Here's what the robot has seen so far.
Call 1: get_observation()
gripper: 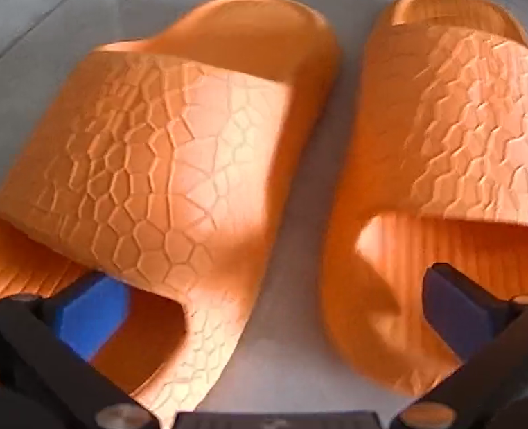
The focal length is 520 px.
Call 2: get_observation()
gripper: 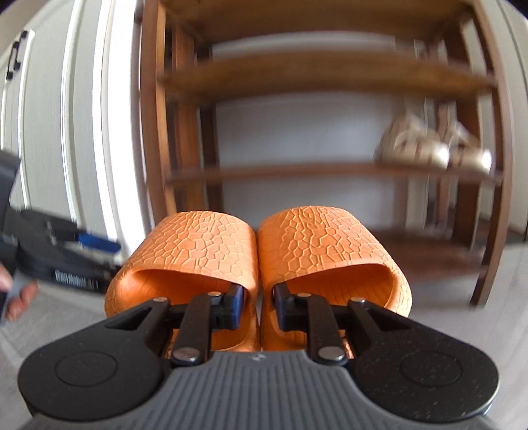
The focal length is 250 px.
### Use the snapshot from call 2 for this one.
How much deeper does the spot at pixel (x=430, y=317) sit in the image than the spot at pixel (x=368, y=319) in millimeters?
357 millimetres

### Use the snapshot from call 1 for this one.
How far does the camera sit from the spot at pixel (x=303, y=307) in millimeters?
216 millimetres

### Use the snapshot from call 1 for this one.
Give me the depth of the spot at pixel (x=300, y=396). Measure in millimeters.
193 millimetres

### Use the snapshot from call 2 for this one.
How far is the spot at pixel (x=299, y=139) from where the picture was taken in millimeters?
579 millimetres

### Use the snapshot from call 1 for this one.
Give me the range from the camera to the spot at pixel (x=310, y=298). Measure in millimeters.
219 millimetres

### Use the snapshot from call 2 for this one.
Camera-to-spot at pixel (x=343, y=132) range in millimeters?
558 millimetres

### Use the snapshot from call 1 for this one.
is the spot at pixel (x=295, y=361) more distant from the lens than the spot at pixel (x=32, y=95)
no

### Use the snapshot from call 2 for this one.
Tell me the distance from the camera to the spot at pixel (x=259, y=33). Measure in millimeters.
440 millimetres

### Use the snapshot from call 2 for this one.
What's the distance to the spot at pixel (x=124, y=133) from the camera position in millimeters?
412 millimetres

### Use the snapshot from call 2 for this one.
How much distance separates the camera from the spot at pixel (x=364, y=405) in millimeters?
38 millimetres

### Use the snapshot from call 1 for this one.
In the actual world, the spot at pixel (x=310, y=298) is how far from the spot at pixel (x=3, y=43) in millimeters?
317 millimetres

